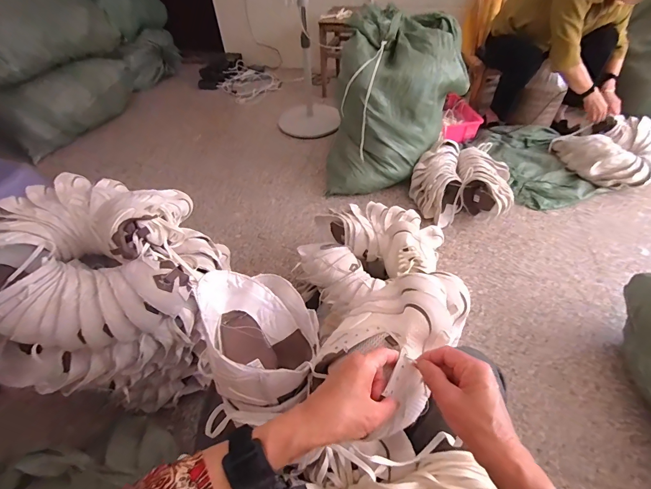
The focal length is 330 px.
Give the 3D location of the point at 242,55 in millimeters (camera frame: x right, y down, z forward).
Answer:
(-562, -1271, 2257)

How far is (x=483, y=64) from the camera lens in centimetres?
170.0

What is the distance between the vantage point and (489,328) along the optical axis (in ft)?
3.319

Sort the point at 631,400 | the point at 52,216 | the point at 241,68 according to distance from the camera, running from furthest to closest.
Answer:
1. the point at 241,68
2. the point at 631,400
3. the point at 52,216

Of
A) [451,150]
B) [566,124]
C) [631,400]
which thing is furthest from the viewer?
[566,124]

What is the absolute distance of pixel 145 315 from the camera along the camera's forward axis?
57.7 cm

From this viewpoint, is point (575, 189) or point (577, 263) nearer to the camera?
point (577, 263)

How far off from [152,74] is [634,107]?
8.531 ft

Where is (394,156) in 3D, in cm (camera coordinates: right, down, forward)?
(28.4, -36.2, 137.2)

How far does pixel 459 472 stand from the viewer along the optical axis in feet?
1.337

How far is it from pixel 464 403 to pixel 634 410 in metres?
0.898

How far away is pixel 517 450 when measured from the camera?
0.289 metres

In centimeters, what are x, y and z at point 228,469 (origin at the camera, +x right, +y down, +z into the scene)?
(-8.3, 19.1, 27.6)

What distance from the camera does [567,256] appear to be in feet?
3.958

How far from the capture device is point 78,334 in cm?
55.4

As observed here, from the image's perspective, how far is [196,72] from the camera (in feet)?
6.840

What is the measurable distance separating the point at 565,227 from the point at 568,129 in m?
0.769

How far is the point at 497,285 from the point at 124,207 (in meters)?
1.095

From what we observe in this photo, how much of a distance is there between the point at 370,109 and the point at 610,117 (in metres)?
1.212

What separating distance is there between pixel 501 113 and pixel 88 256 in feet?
6.050

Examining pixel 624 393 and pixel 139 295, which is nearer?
pixel 139 295

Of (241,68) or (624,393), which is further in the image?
(241,68)

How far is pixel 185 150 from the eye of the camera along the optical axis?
1.697m
